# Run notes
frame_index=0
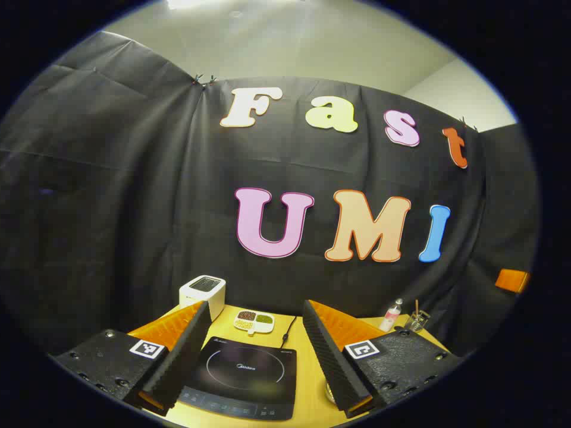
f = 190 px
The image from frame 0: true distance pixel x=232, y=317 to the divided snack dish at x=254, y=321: 0.089 m
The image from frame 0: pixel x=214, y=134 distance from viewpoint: 0.715 m
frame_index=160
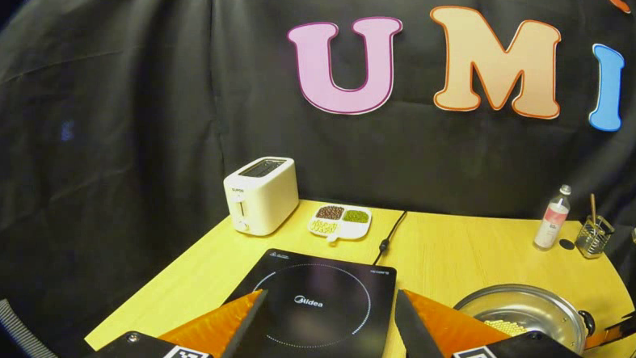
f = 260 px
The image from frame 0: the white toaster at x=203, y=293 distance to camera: 0.528 m
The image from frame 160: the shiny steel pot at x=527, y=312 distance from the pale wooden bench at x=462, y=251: 0.252 m
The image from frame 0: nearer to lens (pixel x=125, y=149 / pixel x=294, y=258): pixel x=125, y=149
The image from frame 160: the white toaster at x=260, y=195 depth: 0.575 m
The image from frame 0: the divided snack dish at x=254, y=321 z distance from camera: 0.607 m
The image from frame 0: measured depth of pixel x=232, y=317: 0.618 m
